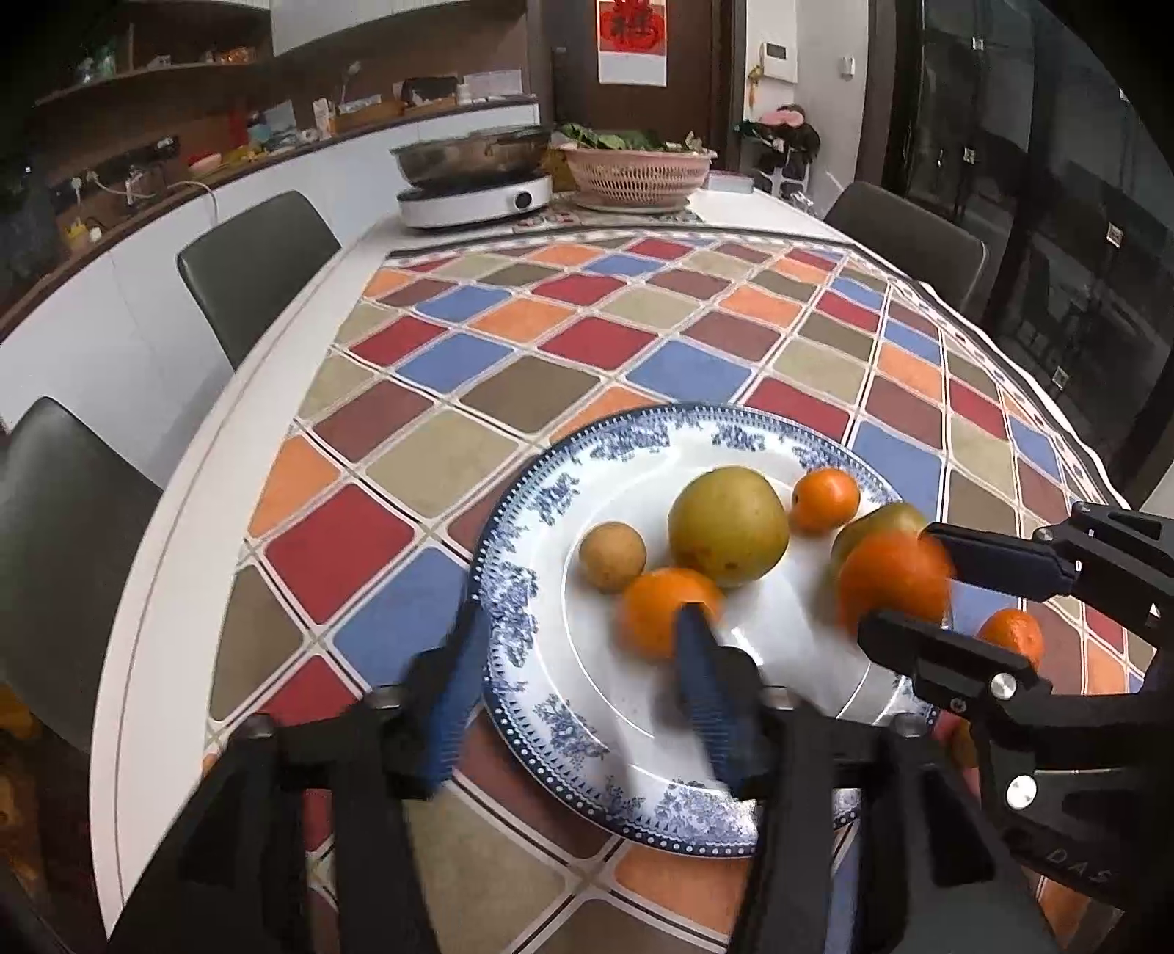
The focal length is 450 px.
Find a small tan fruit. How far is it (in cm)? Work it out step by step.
Position in the image: (613, 555)
Endpoints: (585, 578), (638, 532)
Span in the image = √((638 − 585)² + (578 − 532)²) = 70 px
Physical span ≈ 2.8 cm
Distance from the camera = focal length × physical span ÷ span in the image = 450 × 2.8 ÷ 70 = 18.0 cm
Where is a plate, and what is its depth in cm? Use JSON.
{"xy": [593, 717], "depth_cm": 14.7}
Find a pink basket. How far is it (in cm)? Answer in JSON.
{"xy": [625, 177], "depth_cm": 51.9}
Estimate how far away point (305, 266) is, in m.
0.625
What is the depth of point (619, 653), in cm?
16.7
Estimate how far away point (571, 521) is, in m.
0.206
